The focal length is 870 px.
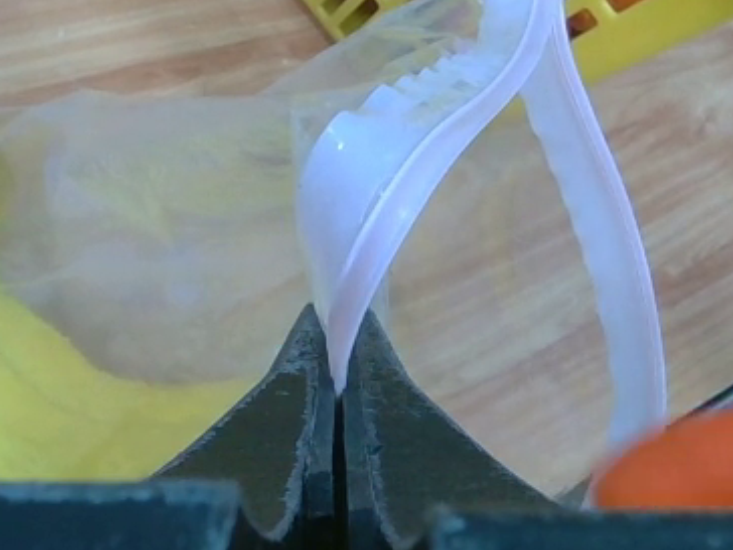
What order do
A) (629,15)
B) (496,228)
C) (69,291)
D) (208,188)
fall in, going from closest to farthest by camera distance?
(629,15)
(69,291)
(208,188)
(496,228)

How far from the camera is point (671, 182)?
541 mm

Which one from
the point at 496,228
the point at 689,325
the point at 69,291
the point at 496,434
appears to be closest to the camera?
the point at 69,291

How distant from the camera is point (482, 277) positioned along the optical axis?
45.9 cm

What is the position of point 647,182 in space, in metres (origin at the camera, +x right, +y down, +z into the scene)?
(0.171, -0.057, 0.532)

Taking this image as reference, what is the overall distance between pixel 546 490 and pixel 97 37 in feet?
1.02

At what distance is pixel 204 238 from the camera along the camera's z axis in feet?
1.23

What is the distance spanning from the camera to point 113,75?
395 millimetres

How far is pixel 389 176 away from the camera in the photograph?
0.13 metres

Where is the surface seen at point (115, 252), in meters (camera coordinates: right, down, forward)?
(-0.103, -0.009, 0.354)

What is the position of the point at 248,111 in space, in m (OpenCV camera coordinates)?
(-0.057, -0.078, 0.413)

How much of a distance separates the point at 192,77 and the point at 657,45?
0.711ft

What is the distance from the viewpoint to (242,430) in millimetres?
93

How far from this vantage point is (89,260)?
0.35 m

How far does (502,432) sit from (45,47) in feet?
0.94

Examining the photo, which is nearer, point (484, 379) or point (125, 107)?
point (125, 107)

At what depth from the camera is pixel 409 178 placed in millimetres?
126

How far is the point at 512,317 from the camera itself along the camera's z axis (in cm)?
46.2

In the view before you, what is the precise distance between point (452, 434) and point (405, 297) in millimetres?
342

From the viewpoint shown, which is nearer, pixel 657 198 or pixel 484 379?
pixel 484 379

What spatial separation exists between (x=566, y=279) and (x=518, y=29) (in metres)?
0.34

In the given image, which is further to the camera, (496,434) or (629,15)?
(496,434)
